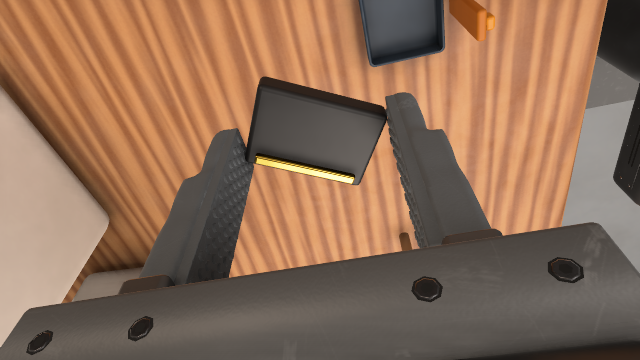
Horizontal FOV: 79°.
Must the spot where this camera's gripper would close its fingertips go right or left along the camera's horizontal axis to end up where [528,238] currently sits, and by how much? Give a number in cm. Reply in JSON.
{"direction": "right", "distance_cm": 3.7}

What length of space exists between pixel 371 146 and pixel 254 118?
45mm

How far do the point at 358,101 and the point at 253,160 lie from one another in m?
0.046

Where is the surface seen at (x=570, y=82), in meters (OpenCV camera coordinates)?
(0.299, -0.116, 0.460)

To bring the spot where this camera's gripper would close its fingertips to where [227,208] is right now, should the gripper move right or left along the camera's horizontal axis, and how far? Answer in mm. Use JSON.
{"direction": "left", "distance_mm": 28}

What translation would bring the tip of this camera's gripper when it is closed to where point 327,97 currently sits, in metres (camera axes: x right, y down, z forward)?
(0.005, -0.011, -0.016)

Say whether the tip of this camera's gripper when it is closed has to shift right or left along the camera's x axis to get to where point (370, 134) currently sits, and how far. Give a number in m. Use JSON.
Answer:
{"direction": "right", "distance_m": 0.021}

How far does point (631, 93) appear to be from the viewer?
1061 mm

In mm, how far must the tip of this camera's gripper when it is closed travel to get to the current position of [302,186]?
407

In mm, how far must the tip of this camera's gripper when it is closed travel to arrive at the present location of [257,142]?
24

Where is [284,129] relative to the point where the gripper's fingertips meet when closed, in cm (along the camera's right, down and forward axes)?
(-1.1, 0.0, -1.2)

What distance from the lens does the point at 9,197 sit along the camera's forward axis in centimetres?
43.1

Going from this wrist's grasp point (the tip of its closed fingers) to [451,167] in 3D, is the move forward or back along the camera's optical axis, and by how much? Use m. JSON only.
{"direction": "back", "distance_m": 0.051}

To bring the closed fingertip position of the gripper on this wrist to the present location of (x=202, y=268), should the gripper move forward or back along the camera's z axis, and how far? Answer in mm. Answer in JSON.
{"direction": "back", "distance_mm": 52}

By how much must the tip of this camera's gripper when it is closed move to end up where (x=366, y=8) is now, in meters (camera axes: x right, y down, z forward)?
(0.051, -0.162, 0.253)

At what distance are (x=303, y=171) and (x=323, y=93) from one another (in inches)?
1.21

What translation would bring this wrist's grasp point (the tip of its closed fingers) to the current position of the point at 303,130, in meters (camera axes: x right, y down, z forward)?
(-0.004, 0.000, -0.011)

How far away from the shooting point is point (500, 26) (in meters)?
0.421

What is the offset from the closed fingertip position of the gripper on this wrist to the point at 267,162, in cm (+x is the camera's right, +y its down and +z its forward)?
(-1.8, 1.2, -0.6)

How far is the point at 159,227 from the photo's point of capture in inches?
24.04
